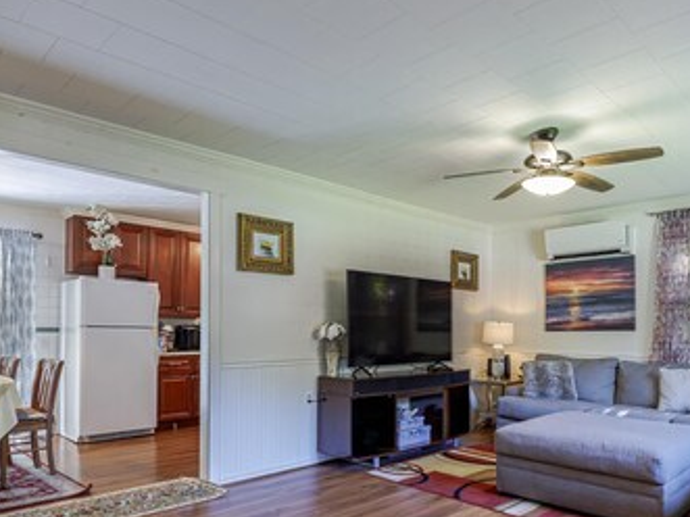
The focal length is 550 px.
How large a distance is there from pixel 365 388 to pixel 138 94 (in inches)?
103

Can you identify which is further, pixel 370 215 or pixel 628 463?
pixel 370 215

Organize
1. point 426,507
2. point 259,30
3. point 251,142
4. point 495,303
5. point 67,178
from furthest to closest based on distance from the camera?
point 495,303, point 67,178, point 251,142, point 426,507, point 259,30

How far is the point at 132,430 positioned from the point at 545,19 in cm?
557

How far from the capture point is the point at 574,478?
3135mm

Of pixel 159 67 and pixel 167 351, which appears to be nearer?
pixel 159 67

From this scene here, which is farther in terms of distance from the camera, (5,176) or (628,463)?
(5,176)

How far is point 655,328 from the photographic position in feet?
16.7

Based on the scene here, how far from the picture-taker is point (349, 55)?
277 centimetres

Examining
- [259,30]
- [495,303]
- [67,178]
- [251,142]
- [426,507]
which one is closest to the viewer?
[259,30]

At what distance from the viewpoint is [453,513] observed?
3231mm

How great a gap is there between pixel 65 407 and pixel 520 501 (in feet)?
16.1

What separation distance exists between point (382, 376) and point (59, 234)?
407 cm

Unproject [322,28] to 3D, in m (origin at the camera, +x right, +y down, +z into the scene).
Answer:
(-0.08, -0.97, 2.55)

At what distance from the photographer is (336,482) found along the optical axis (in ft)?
13.2

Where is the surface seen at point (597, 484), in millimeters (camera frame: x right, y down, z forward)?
(1532, 1366, 3016)

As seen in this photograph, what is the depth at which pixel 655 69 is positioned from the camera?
2.74 meters

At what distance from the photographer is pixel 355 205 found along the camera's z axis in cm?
526

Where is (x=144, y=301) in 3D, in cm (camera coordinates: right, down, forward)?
(-216, 52, 626)

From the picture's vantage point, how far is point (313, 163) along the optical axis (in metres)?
4.47

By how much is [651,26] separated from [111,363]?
5.60 metres

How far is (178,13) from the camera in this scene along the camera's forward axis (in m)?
2.52

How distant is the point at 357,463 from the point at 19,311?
4.03m
